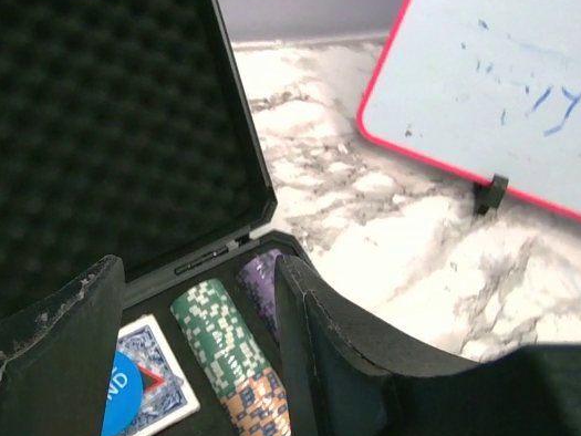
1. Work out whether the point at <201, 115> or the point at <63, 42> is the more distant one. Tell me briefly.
The point at <201, 115>.
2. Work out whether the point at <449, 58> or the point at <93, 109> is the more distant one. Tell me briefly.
The point at <449, 58>.
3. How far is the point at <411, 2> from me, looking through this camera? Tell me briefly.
Its depth is about 17.5 inches.
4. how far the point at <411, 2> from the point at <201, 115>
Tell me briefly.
It comes to 9.2 inches.
